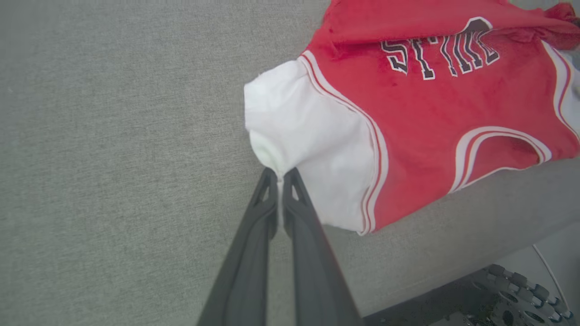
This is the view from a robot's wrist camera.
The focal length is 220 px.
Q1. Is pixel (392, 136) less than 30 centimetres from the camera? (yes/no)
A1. Yes.

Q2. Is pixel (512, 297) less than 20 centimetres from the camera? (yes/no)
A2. No.

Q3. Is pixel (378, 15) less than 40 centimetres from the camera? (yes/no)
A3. Yes.

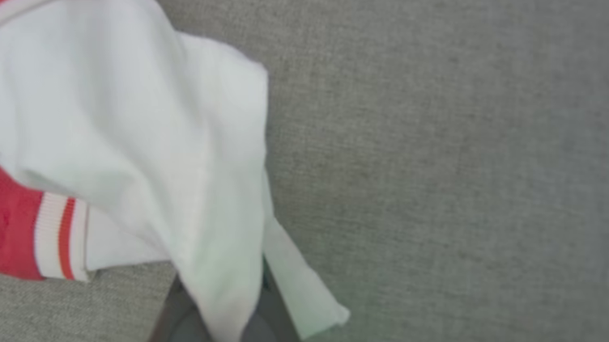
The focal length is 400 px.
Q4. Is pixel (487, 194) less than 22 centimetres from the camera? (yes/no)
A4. Yes.

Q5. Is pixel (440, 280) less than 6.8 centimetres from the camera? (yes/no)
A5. No.

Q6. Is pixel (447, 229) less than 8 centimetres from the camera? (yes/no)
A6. No.

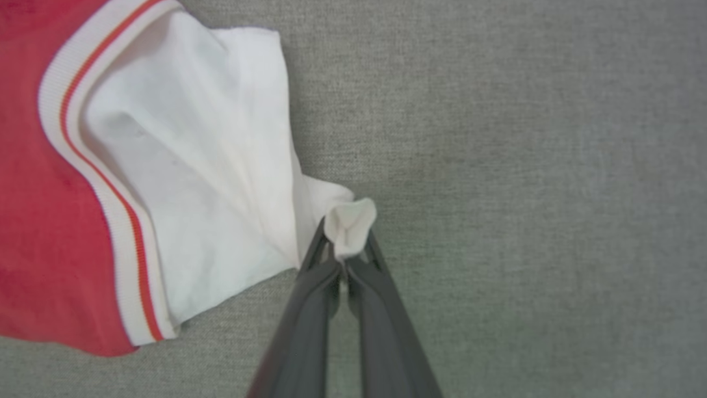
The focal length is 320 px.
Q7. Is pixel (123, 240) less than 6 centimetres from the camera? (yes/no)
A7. No.

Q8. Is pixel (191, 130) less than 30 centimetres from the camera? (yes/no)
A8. Yes.

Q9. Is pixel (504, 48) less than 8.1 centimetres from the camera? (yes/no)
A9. No.

